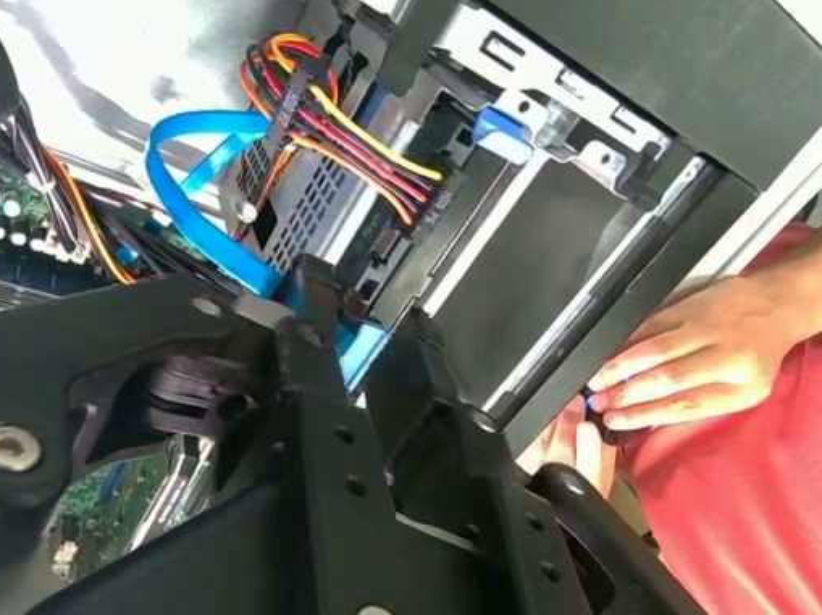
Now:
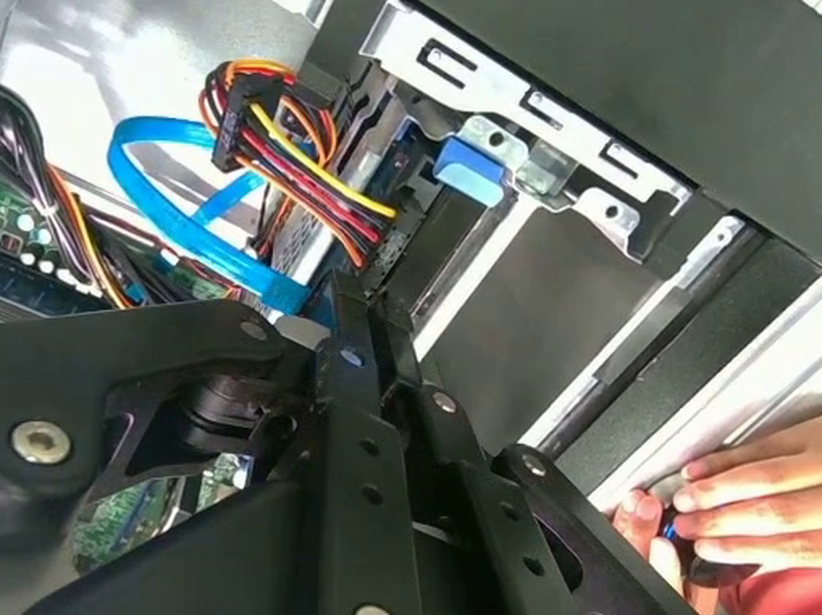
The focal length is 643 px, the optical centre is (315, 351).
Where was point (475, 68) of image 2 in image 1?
[523, 53]
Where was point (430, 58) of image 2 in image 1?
[489, 47]
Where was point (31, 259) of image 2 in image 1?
[1, 232]
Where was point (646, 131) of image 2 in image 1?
[650, 98]
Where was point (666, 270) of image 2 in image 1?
[651, 204]
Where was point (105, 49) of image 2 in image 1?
[56, 5]
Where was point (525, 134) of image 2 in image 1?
[545, 101]
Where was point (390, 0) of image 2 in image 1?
[461, 0]
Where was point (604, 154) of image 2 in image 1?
[613, 116]
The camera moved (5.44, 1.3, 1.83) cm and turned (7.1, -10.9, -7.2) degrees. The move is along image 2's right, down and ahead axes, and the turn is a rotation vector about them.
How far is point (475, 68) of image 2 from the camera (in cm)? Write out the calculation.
Match in image 1: (523, 53)
Lens distortion: small
Without the rotation = (523, 53) rotated by (-7.1, 10.9, 7.2) degrees = (688, 160)
Disparity in x = 688 - 475 = 213 px
Pixels from centre = 688 - 315 = 373 px
Depth = (focal length * move right - pixels from centre * move ahead) / disparity = (643 * 5.44 - 373 * 1.83) / 213 = (3497.92 - 682.59) / 213 = 2815.33 / 213 = 13.2 cm
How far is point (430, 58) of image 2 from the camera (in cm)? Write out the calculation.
Match in image 1: (489, 47)
Lens distortion: small
Without the rotation = (489, 47) rotated by (-7.1, 10.9, 7.2) degrees = (651, 152)
Disparity in x = 651 - 430 = 221 px
Pixels from centre = 651 - 315 = 336 px
Depth = (focal length * move right - pixels from centre * move ahead) / disparity = (643 * 5.44 - 336 * 1.83) / 221 = (3497.92 - 614.88) / 221 = 2883.04 / 221 = 13.0 cm
